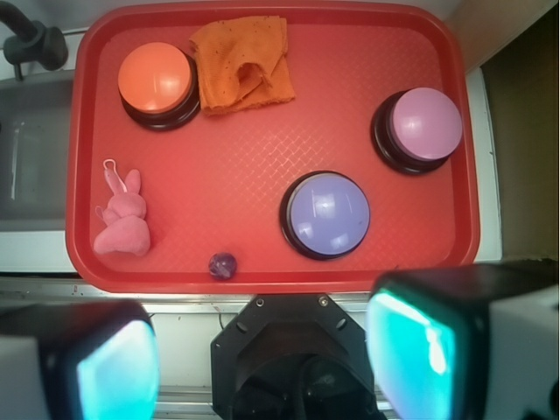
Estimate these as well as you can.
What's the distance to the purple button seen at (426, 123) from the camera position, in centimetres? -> 26 cm, roughly.
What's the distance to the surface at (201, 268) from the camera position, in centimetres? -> 29 cm, roughly.
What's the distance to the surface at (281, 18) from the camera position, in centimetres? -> 30 cm, roughly.
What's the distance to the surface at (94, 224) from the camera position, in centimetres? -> 29 cm, roughly.
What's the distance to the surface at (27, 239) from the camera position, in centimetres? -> 29 cm, roughly.
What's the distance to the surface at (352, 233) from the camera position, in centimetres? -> 26 cm, roughly.
